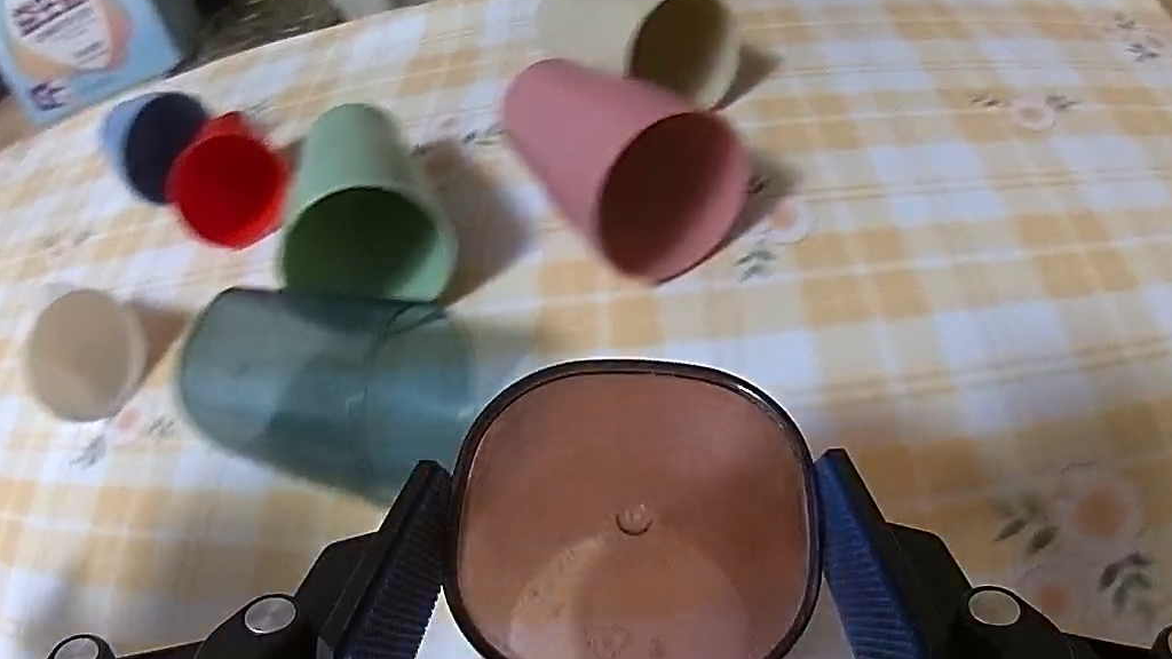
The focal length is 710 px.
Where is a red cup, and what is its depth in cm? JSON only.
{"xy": [641, 171], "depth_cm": 30.2}
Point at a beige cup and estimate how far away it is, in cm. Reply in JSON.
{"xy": [686, 57], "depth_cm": 35.2}
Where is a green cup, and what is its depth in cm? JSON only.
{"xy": [367, 228], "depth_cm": 30.9}
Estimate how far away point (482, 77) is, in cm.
41.2
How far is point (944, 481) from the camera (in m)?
0.212
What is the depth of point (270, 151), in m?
0.325
